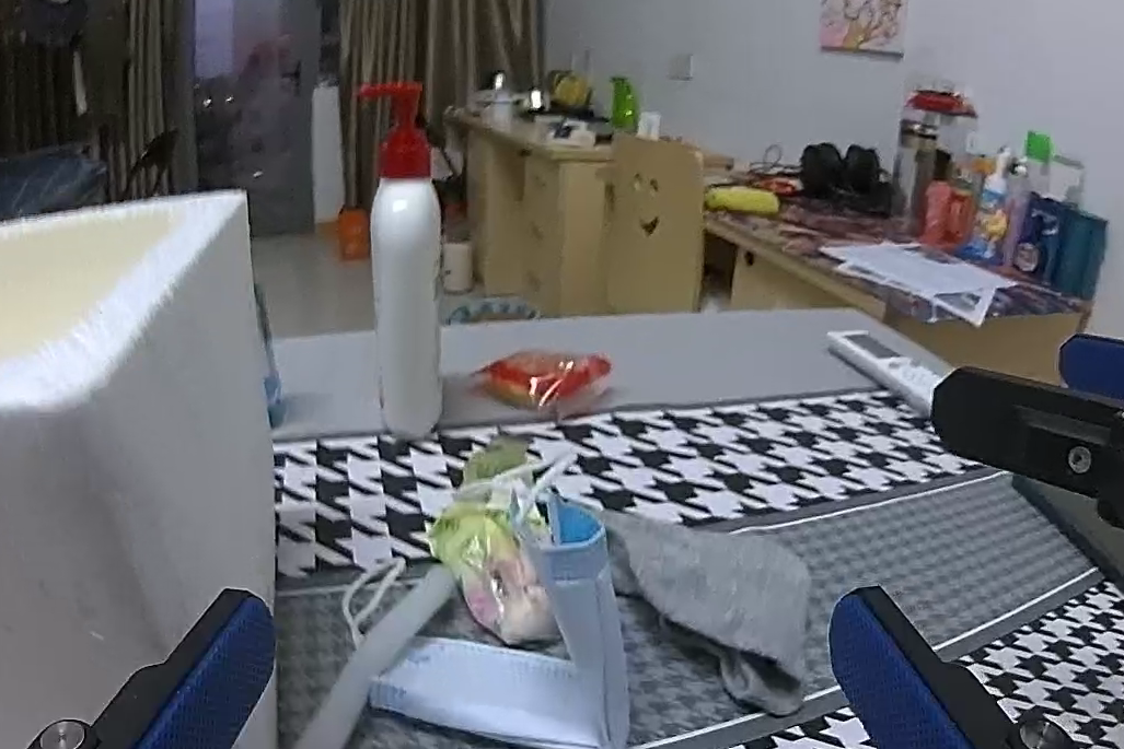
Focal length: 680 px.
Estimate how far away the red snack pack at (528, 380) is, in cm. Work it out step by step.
Actual span ≈ 8.2 cm
Edge pixels: (477, 378), (605, 385)
Span in the image = √((605 − 477)² + (385 − 378)²) = 128 px
Distance = focal length × actual span ÷ span in the image = 680 × 8.2 ÷ 128 = 43.6 cm
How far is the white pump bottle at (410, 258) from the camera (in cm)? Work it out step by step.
Actual span ≈ 3.6 cm
Edge pixels: (372, 261), (440, 256)
Span in the image = √((440 − 372)² + (261 − 256)²) = 68 px
Distance = focal length × actual span ÷ span in the image = 680 × 3.6 ÷ 68 = 36.0 cm
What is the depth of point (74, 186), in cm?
250.4
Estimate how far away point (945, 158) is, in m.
1.05
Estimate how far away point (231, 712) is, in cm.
8.5
